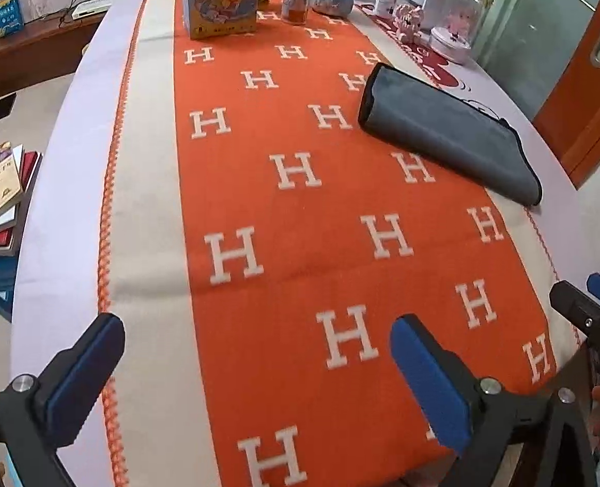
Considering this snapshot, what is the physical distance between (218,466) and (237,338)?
10.4 cm

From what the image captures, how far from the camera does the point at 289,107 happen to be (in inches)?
14.82

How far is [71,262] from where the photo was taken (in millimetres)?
232

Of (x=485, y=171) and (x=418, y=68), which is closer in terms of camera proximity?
(x=485, y=171)

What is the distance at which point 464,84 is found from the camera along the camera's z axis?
0.532 m

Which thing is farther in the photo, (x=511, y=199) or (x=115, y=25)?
(x=115, y=25)

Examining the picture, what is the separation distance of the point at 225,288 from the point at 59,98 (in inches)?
75.75

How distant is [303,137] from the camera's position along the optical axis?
35.4cm

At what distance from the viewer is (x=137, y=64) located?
38.6 centimetres

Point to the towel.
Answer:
[452, 134]

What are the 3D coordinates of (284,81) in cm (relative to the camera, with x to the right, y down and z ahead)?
(-1.6, -22.6, 40.5)

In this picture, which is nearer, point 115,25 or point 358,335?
point 358,335

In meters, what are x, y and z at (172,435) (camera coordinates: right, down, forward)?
(-0.087, 0.144, 0.189)

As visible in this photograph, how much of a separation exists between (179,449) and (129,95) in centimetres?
41.2

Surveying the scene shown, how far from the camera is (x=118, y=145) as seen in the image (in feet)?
0.996

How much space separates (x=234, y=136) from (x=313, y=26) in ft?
1.239

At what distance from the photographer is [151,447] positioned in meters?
0.181

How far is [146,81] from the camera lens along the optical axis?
366 millimetres
